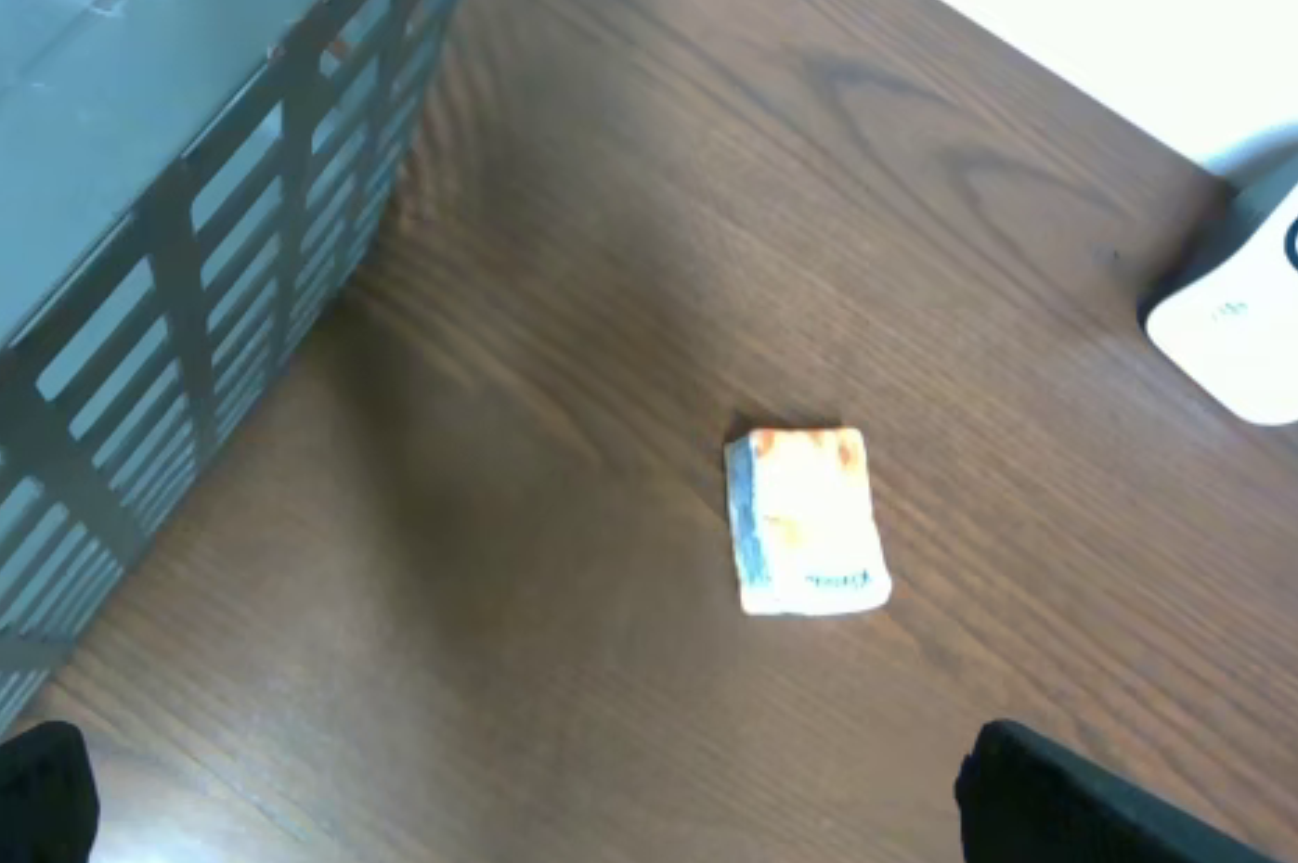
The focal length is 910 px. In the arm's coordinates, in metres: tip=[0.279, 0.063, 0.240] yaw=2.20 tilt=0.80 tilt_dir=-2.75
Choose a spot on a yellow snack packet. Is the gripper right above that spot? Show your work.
Yellow snack packet: at (811, 574)
Spot straight below the gripper: (350, 758)
Offset right in the picture ≈ 0.175 m
Offset up in the picture ≈ 0.071 m
Picture right, in the arm's axes = (cos(yaw), sin(yaw)) = (cos(2.20), sin(2.20)) = (-0.589, 0.808)
Picture up, in the arm's axes = (-sin(yaw), cos(yaw)) = (-0.808, -0.589)
Move = offset right × picture right + offset up × picture up = 0.175 × (-0.589, 0.808) + 0.071 × (-0.808, -0.589) = (-0.160, 0.100) m
Goal = tip + move = (0.279, 0.063) + (-0.160, 0.100) = (0.119, 0.163) m
Distance to move = √((-0.160)² + 0.100²) = 0.189 m
Lined up (within 0.02 m)? 0.189 ≥ 0.02, so no
